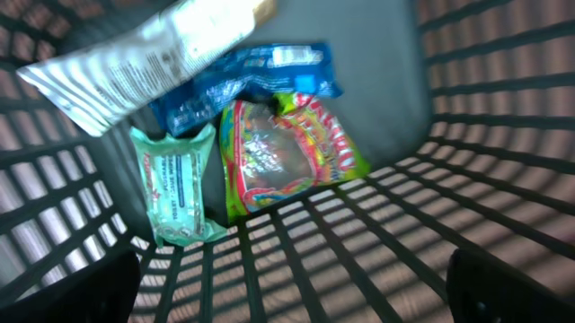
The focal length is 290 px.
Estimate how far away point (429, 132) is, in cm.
34.0
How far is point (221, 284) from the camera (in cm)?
22.9
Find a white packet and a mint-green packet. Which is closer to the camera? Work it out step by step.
White packet: pixel (101, 81), depth ≈ 24.2 cm
Mint-green packet: pixel (172, 158), depth ≈ 26.6 cm
Depths: 24.2 < 26.6
Closer to the camera: white packet
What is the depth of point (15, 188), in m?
0.184
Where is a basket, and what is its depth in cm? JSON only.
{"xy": [454, 110], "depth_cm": 31.0}
